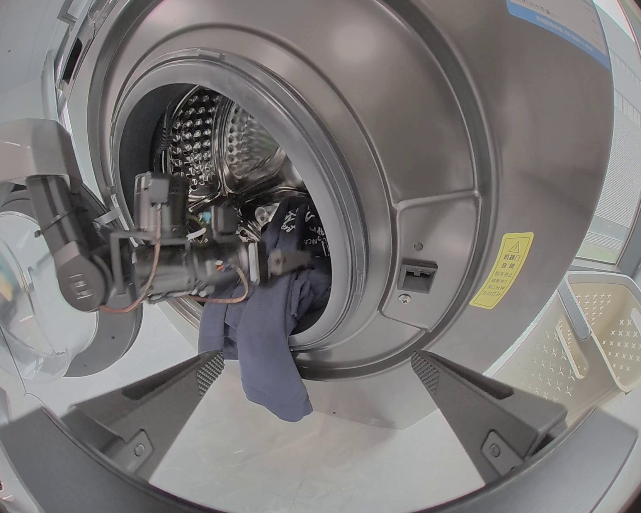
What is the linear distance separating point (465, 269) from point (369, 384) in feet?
0.645

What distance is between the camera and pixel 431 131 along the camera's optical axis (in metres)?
0.074

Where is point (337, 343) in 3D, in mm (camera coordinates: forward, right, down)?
(195, 18, 89)

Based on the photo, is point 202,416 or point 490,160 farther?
point 202,416

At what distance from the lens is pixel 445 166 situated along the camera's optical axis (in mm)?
80

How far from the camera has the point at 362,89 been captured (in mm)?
73

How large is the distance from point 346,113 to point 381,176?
3.5 centimetres

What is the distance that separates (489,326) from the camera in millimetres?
114

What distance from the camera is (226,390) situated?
1.528 feet

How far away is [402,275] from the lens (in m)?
0.125

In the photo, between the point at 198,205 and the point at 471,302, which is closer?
the point at 471,302

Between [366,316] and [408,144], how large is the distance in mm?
126

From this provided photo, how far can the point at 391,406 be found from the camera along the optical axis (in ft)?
0.829

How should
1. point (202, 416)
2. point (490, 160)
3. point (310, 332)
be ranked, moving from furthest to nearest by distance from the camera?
point (202, 416), point (310, 332), point (490, 160)

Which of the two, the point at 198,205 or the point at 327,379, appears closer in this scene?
the point at 327,379

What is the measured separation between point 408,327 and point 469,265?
7.2cm

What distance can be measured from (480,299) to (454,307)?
18 mm

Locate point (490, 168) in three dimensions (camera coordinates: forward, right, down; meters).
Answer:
(0.068, 0.075, -0.038)

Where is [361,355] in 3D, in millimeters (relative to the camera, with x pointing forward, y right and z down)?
(195, 43, 103)

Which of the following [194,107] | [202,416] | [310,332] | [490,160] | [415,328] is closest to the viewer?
[490,160]

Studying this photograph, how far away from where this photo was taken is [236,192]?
1.603ft

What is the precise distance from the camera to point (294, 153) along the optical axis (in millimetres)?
97

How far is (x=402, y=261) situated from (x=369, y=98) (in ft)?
0.299
